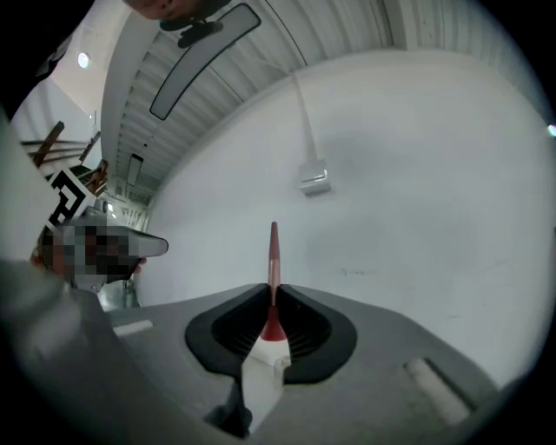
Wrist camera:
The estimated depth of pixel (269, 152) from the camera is 0.525 m.
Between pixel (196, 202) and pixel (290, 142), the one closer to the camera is pixel (290, 142).
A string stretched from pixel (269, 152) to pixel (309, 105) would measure 0.313 m.
